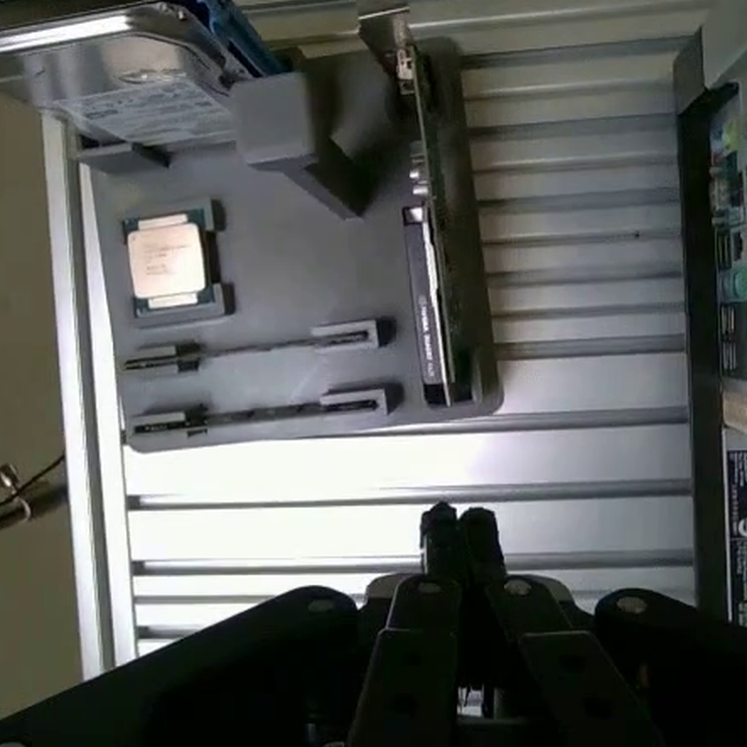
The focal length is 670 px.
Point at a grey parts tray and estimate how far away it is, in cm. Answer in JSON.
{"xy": [302, 267], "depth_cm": 36.4}
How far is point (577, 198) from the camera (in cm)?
35.5
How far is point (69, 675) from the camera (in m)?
1.32
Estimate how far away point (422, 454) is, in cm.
37.1
